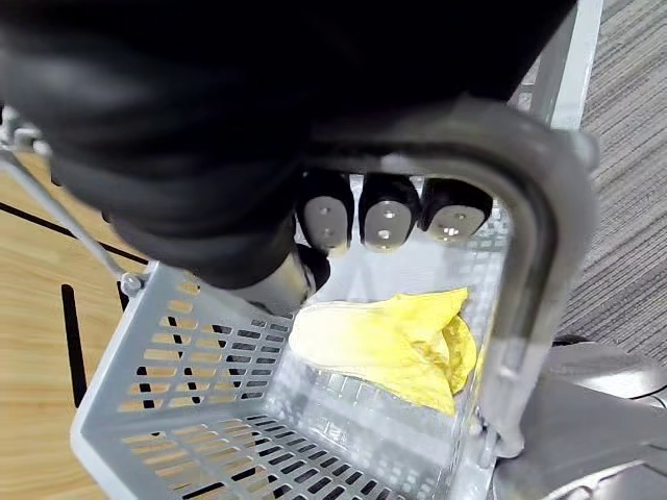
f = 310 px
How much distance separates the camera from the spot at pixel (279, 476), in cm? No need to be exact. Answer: 26
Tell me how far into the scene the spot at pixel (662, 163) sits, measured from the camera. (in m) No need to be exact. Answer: 0.52
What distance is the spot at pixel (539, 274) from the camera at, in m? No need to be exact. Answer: 0.06
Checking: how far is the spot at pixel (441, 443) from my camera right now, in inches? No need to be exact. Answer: 11
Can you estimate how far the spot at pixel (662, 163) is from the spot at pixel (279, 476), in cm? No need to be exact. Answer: 75
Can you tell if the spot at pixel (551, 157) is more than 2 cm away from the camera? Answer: yes
